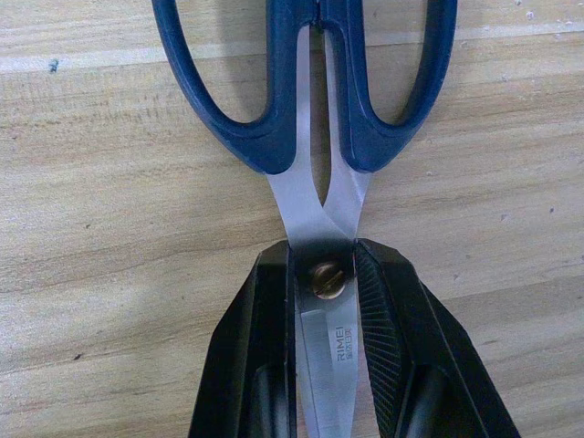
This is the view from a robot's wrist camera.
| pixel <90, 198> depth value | 100mm |
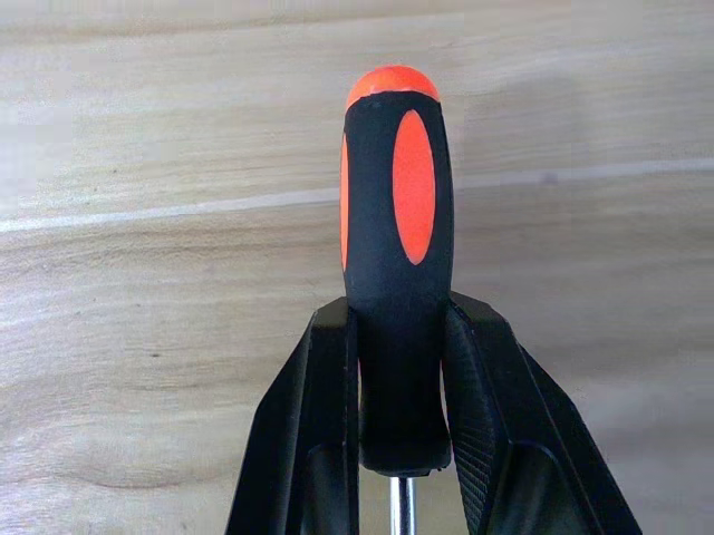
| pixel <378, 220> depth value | 87mm |
